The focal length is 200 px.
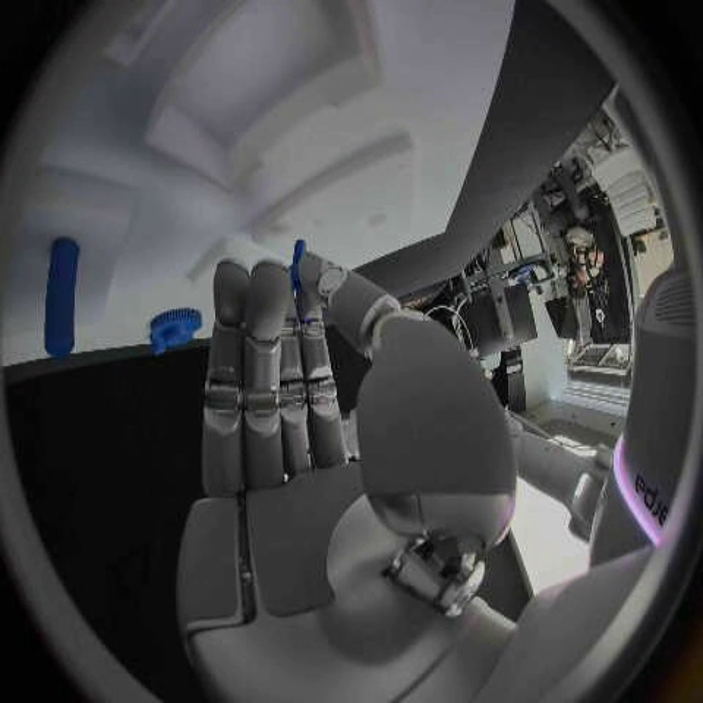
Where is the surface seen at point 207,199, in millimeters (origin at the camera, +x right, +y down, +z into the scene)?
(-71, -62, 74)

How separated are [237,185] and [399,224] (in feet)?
0.474

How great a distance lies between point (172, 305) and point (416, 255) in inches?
12.97

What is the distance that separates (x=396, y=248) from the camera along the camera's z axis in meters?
0.228

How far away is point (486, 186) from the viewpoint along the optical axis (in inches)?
5.42

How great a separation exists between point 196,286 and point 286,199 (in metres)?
0.105

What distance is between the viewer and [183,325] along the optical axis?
6.57 inches

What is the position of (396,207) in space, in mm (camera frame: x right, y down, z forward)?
(40, -93, 139)

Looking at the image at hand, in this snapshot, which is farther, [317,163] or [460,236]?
[460,236]

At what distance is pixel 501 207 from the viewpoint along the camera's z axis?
0.175m

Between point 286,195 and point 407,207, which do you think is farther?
point 407,207

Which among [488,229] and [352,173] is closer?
[352,173]

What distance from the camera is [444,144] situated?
0.084 metres

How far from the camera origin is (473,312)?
42.70 inches

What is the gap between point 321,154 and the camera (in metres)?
0.078

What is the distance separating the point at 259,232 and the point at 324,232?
2.00 inches

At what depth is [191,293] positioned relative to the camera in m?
0.146
